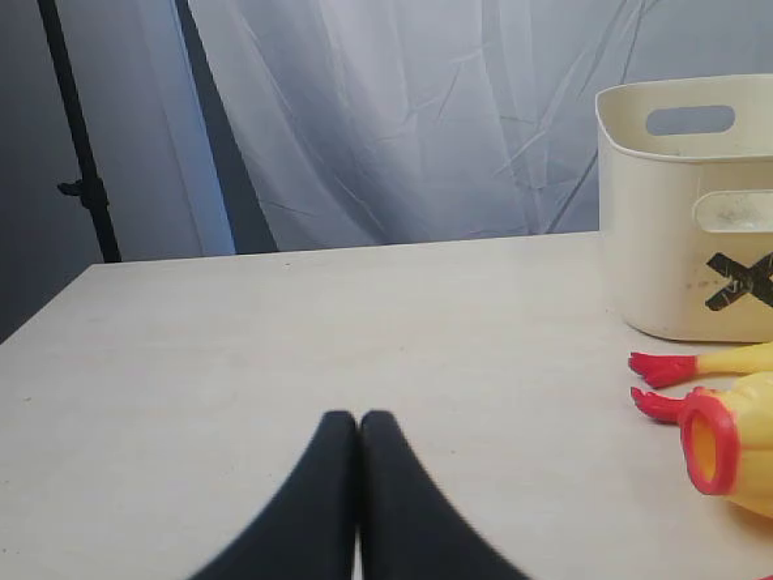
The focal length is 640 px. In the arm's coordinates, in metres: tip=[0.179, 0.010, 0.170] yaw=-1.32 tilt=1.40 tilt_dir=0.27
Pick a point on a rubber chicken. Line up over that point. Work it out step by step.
Rubber chicken: at (725, 425)
Where the gripper would land: below the picture
Error right in the picture ≈ 0.154 m
Error up in the picture ≈ 0.135 m
Picture right, in the arm's axes = (cos(yaw), sin(yaw)) = (cos(-1.32), sin(-1.32)) = (0.248, -0.969)
Picture up, in the arm's axes = (-sin(yaw), cos(yaw)) = (0.969, 0.248)
Move = error right · picture right + error up · picture up = 0.154 · (0.248, -0.969) + 0.135 · (0.969, 0.248) = (0.169, -0.116) m
Target = tip + move = (0.179, 0.010) + (0.169, -0.116) = (0.348, -0.106) m
Length of the move = √(0.169² + (-0.116)²) = 0.205 m
Lined up before the move (within 0.02 m)? 0.205 ≥ 0.02, so no
